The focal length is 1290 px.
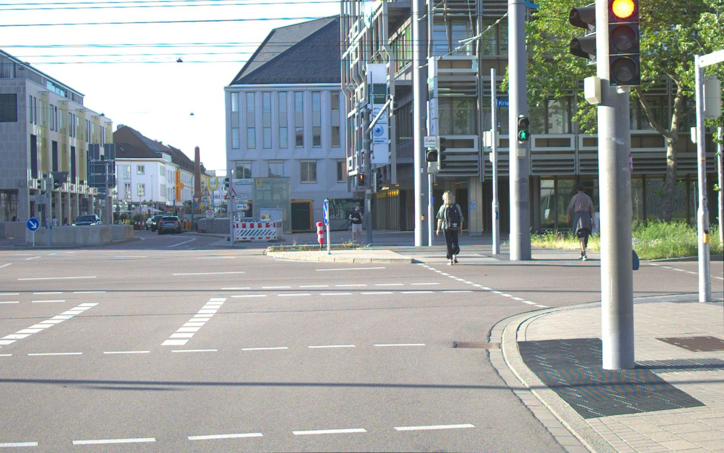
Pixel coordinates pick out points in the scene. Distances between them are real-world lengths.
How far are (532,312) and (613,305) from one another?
166cm

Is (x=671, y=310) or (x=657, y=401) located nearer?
(x=657, y=401)

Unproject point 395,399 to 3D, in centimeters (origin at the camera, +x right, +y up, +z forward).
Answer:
(28, -136, 998)

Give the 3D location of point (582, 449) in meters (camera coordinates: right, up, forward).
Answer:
(1.39, -1.40, 8.05)

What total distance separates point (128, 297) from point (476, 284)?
620 cm

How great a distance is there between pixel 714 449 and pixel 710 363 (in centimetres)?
400

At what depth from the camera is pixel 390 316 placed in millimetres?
17017

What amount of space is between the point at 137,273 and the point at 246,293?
235 inches

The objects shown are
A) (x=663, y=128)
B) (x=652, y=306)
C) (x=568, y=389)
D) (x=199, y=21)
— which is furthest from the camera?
(x=663, y=128)

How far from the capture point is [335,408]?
31.2 ft

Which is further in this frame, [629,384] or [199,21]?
[199,21]

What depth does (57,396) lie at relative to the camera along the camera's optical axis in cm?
1002

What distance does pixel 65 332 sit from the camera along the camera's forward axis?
49.9 feet

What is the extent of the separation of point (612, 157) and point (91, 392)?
2338 inches

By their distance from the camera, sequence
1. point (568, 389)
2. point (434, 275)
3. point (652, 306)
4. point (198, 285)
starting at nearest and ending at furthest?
point (568, 389), point (652, 306), point (198, 285), point (434, 275)

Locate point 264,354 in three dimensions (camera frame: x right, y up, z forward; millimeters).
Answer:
(-948, -1312, 12909)

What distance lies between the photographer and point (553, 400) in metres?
9.96

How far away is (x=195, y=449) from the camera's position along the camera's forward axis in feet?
26.2

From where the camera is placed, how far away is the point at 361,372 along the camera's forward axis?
1158 cm

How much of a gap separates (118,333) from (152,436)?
6713 millimetres

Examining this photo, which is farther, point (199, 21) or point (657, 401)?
point (199, 21)

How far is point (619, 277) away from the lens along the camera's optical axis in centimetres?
2459

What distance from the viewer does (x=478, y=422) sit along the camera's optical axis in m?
8.93
